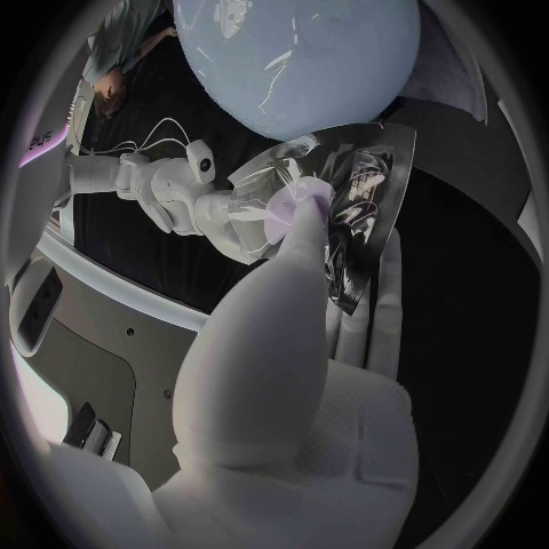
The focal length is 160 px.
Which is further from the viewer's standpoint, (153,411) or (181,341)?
(181,341)

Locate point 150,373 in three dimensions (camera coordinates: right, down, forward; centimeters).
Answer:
(-108.0, 67.8, 98.3)

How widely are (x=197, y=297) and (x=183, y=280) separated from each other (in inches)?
9.19

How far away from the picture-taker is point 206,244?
1.288 metres

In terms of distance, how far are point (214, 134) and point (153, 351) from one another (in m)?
1.526

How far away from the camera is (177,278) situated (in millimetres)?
1400

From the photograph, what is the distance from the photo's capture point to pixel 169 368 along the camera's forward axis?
1134 millimetres

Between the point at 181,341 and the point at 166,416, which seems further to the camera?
the point at 181,341

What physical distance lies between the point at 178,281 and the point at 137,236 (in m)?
0.553

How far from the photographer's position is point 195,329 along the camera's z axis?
1.528m

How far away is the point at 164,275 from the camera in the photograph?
1.335 m

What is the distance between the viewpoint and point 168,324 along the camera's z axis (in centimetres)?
133.6

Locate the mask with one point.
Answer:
(275, 211)

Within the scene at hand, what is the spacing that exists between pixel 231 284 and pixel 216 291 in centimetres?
21.0

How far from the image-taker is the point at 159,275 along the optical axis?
4.333 feet

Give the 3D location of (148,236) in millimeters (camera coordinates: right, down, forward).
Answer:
(-1131, -277, 1093)

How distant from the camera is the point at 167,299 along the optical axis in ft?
4.810

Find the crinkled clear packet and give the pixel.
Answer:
[366, 206]
